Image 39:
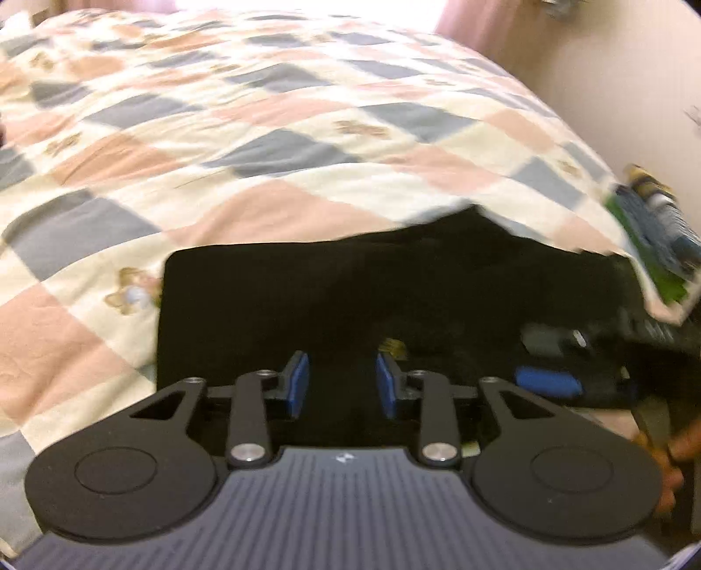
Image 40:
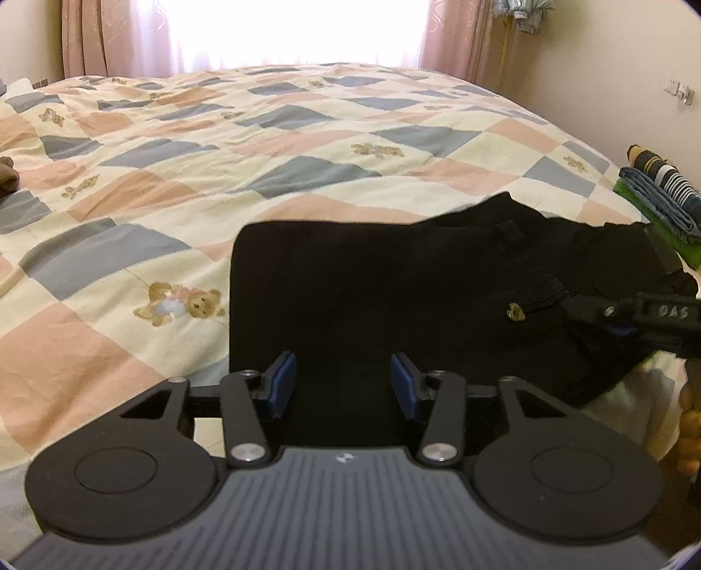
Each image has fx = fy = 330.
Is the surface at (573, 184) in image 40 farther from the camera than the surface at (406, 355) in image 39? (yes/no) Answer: Yes
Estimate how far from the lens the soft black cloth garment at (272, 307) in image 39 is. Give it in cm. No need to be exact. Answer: Around 23 centimeters
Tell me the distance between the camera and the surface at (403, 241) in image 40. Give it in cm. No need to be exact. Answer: Around 25 centimeters
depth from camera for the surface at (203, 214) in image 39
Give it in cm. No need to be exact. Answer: Around 30 centimeters
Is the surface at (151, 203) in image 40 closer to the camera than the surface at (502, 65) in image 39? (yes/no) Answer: Yes
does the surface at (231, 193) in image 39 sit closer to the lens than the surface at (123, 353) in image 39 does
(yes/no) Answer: No
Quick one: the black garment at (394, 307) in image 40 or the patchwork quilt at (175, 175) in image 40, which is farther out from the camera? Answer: The patchwork quilt
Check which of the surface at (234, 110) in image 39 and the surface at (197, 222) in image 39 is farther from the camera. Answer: The surface at (234, 110) in image 39
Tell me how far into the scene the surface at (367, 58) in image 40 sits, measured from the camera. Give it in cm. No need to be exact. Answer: Around 154 centimeters
